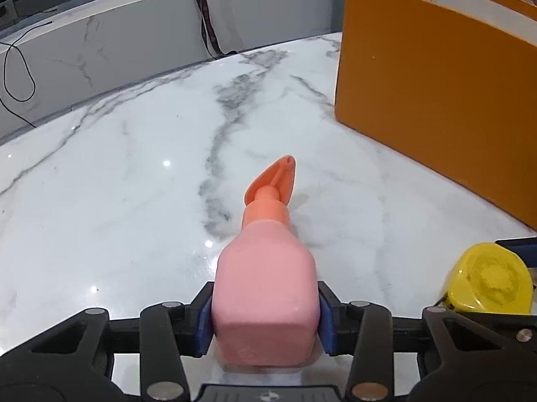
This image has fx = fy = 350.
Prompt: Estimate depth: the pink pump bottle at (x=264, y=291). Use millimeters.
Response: 116 mm

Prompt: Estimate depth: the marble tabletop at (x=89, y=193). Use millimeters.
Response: 230 mm

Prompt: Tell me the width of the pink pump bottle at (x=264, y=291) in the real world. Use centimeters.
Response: 3.6 cm

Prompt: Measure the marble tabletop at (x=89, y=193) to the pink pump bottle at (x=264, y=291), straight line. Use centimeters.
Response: 17.6 cm

